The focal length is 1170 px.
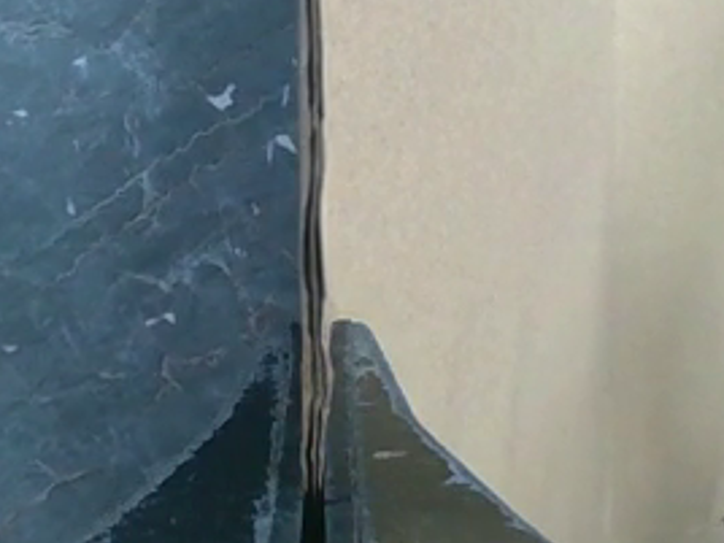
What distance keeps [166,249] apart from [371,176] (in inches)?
7.97

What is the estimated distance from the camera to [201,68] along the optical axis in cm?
37.3

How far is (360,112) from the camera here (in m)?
0.153

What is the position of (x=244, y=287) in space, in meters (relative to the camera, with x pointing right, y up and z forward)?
(-0.036, -0.005, 0.358)

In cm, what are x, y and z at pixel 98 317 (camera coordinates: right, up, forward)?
(-7.6, -1.3, 33.5)

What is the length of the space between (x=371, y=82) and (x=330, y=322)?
0.111 ft

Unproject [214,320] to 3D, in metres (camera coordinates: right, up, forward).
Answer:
(-0.044, -0.014, 0.351)

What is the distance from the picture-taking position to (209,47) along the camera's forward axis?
37.7cm

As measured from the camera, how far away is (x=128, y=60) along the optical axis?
1.188ft

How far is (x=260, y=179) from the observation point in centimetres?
37.1

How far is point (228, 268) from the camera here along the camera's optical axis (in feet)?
1.171

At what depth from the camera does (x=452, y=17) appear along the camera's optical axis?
0.167 meters

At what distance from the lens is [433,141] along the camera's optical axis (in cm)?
16.8

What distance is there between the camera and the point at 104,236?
1.124 feet
